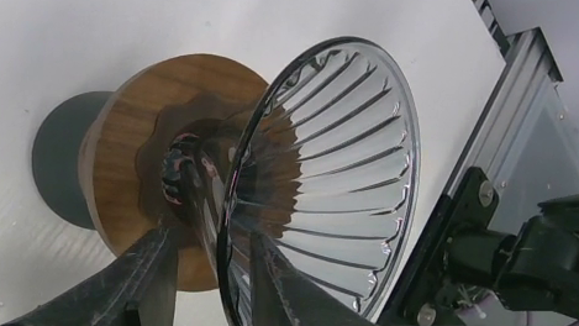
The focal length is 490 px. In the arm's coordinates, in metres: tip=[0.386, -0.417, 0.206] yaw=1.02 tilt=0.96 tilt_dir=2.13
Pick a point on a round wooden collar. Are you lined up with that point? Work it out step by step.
Round wooden collar: pixel (175, 80)
Where the gripper would land if lowered vertically: (151, 218)
Error right in the image ≈ 0.011 m
Error up in the image ≈ 0.053 m
Image right, in the arm's axes = (cos(yaw), sin(yaw)) = (cos(1.02), sin(1.02)) = (0.523, 0.852)
Image up, in the arm's axes = (-sin(yaw), cos(yaw)) = (-0.852, 0.523)
Move = error right × image right + error up × image up = 0.011 × (0.523, 0.852) + 0.053 × (-0.852, 0.523) = (-0.039, 0.037) m
Target = tip + move = (0.386, -0.417) + (-0.039, 0.037) = (0.347, -0.380) m
Length of the move = √((-0.039)² + 0.037²) = 0.054 m
Lined up (within 0.02 m)? 0.054 ≥ 0.02, so no
